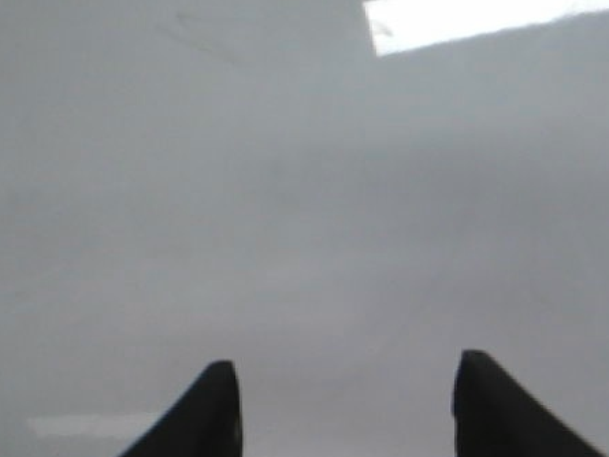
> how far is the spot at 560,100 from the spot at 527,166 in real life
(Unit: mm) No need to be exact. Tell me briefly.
roughly 24 mm
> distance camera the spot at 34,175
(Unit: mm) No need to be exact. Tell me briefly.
283 mm.
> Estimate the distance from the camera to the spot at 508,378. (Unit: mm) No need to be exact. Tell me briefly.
I'd say 102 mm.
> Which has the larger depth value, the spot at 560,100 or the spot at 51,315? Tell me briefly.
The farther one is the spot at 51,315.
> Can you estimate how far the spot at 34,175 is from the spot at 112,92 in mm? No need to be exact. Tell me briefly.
I get 48 mm.
